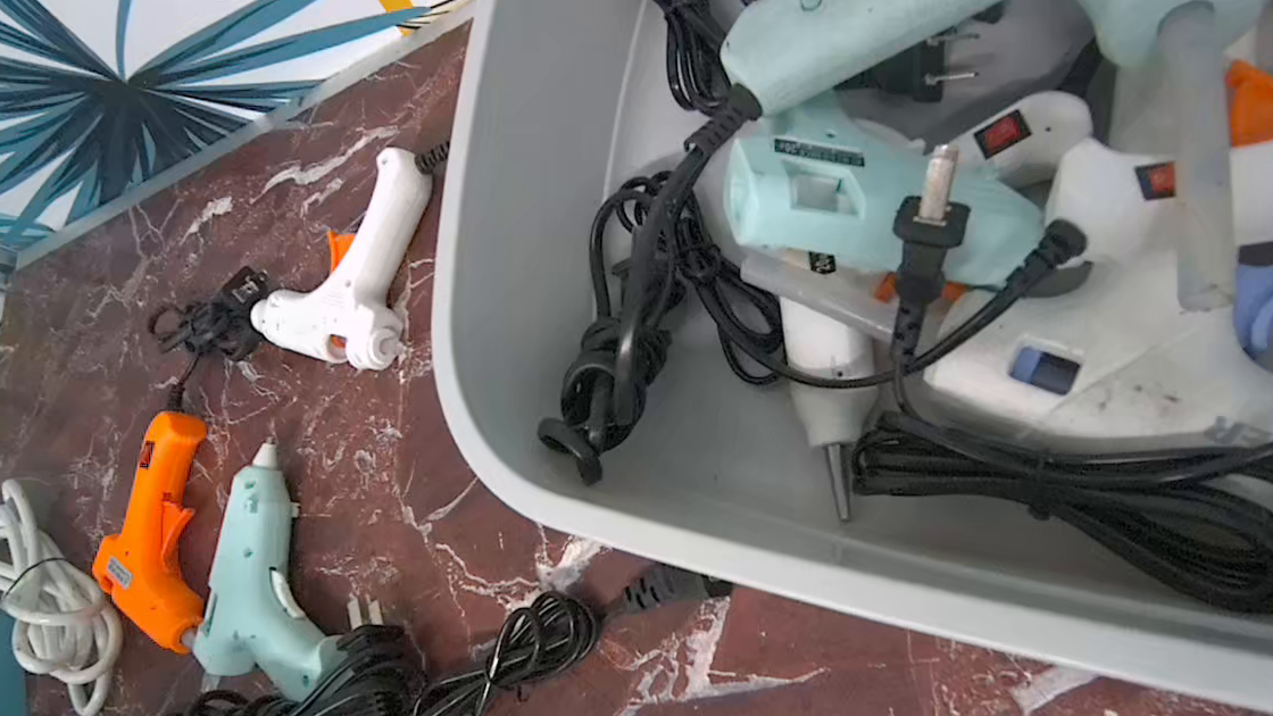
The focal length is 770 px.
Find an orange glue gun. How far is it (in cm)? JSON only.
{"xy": [135, 560], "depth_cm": 44.4}
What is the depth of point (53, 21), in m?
0.461
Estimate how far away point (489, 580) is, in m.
0.351
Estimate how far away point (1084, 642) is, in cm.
15.7
